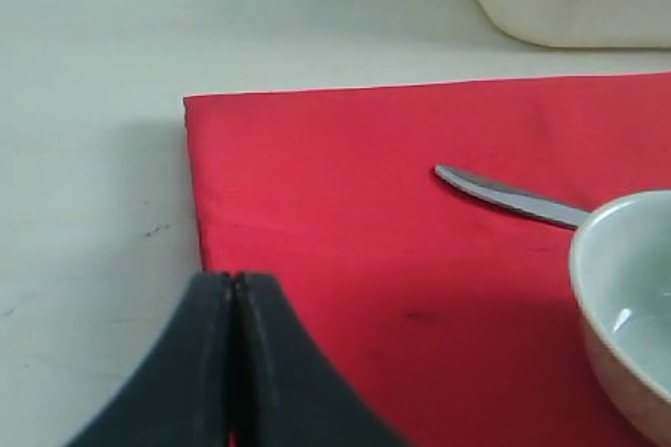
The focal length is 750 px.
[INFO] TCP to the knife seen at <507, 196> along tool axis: 9 inches.
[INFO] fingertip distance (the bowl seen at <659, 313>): 10 inches.
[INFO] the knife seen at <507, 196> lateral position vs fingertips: 5 inches to the right.
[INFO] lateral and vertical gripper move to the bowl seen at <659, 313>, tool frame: 7 inches to the right, 4 inches down.
